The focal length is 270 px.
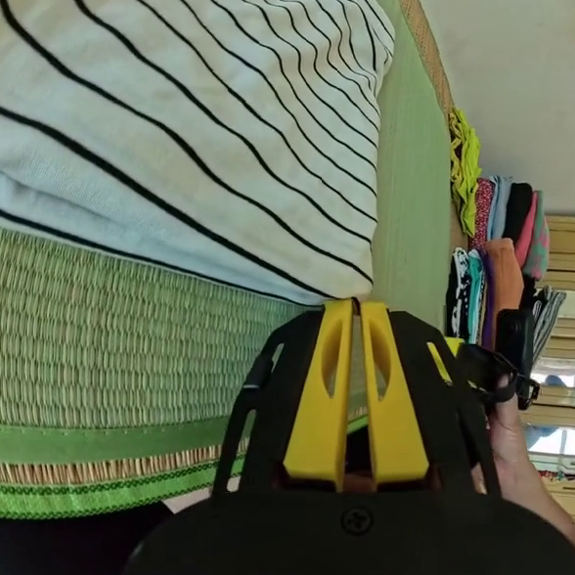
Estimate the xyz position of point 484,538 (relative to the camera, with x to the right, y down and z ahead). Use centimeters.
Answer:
(3.6, 5.0, 3.0)

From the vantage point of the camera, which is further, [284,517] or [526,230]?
[526,230]

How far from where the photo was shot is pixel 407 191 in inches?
18.26

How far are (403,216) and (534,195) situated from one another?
1354 millimetres

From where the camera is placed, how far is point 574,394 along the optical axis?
1.064 m

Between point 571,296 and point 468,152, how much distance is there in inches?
53.82

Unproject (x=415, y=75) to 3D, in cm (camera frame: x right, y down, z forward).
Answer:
(28.5, -55.8, 54.5)

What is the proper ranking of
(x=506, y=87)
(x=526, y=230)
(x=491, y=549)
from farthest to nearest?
(x=526, y=230) → (x=506, y=87) → (x=491, y=549)

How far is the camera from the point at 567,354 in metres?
1.151

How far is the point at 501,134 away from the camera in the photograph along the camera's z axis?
3.391ft

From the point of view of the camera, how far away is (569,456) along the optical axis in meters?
0.958

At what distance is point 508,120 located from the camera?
0.940m

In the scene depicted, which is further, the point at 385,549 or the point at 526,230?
the point at 526,230

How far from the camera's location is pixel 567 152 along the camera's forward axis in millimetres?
883

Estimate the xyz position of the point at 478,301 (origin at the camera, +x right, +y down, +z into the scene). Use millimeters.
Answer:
(678, 40, 831)

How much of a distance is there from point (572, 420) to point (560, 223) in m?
1.448

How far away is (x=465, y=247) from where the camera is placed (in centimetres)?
115.1

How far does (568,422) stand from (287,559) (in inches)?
88.53

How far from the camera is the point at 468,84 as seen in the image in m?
0.883

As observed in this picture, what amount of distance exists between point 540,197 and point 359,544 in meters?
1.794

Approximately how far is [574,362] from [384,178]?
1.981 meters

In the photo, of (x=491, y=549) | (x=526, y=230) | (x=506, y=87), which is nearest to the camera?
(x=491, y=549)

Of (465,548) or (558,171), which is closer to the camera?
(465,548)
